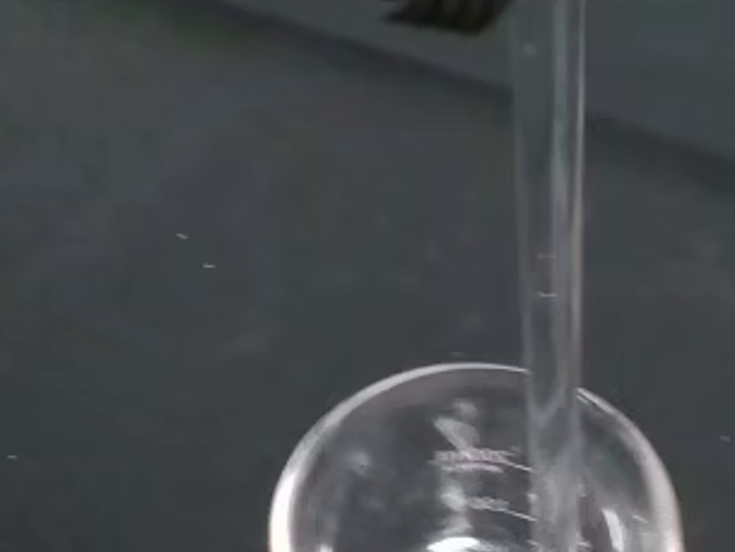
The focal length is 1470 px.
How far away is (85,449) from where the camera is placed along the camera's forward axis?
382 mm

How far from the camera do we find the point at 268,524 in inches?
14.33

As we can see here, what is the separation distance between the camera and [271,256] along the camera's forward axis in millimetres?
424

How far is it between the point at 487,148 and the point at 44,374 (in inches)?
5.88

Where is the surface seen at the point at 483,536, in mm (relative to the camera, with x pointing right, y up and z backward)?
(24, -53, -302)

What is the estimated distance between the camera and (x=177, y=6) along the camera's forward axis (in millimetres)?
505

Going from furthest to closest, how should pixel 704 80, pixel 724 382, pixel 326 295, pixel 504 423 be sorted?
pixel 704 80, pixel 326 295, pixel 724 382, pixel 504 423

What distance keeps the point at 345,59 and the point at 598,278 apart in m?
0.123

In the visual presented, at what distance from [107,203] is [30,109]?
54 mm

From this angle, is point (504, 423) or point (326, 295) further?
point (326, 295)

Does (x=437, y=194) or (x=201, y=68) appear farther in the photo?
(x=201, y=68)

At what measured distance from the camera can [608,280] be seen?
1.343 ft

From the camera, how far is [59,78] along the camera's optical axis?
0.483 m

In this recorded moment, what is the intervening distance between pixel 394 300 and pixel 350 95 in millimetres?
88

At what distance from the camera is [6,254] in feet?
1.414

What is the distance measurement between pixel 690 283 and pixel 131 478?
160 mm

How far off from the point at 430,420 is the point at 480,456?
0.050ft

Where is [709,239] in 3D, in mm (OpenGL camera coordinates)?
(96, 10, -417)

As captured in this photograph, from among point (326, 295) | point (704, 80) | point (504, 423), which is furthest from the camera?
point (704, 80)

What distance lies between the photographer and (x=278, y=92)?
0.471m

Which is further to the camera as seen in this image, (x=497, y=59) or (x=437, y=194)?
(x=497, y=59)

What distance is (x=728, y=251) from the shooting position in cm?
41.4

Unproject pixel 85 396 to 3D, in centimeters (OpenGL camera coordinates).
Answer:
(-7.6, -3.2, -39.4)
